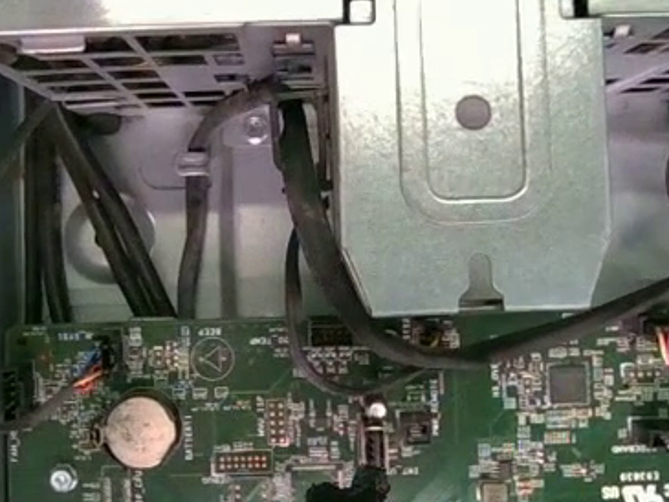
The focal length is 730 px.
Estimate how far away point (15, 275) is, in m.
0.222
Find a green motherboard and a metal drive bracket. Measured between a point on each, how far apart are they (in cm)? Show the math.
Green motherboard: pixel (581, 460), depth ≈ 21.1 cm
Metal drive bracket: pixel (471, 147), depth ≈ 13.0 cm
Gap across the image ≈ 9.9 cm
Depth gap = 21.1 - 13.0 = 8.1 cm
Total distance = sqrt(gap across the image^2 + depth gap^2) = sqrt(9.9^2 + 8.1^2) = 12.8 cm
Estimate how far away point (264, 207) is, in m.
0.227
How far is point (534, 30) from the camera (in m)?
0.131
